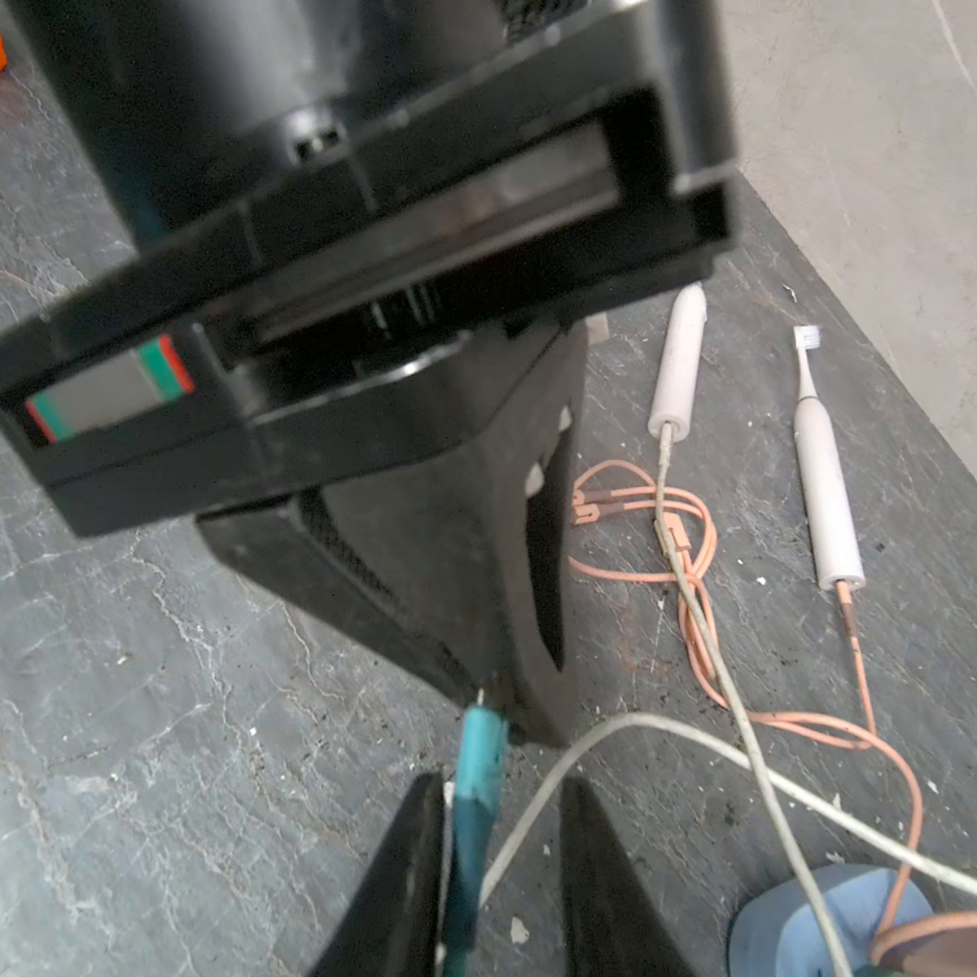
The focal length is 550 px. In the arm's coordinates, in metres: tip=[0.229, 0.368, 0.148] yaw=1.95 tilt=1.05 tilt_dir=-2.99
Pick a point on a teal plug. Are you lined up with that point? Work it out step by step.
Teal plug: pixel (478, 760)
Spot straight below the gripper: (377, 823)
Error right in the image: about -0.010 m, after correcting for the viewing angle (in raw pixels, the point is right of the landing spot)
Error up in the image: about 0.005 m
Image right, in the arm's axes = (cos(yaw), sin(yaw)) = (cos(1.95), sin(1.95)) = (-0.370, 0.929)
Image up, in the arm's axes = (-sin(yaw), cos(yaw)) = (-0.929, -0.370)
Move = error right * image right + error up * image up = -0.010 * (-0.370, 0.929) + 0.005 * (-0.929, -0.370) = (-0.001, -0.011) m
Target = tip + move = (0.229, 0.368) + (-0.001, -0.011) = (0.228, 0.357) m
Length of the move = sqrt((-0.001)^2 + (-0.011)^2) = 0.011 m
Lined up (within 0.02 m)? 0.011 < 0.02, so yes
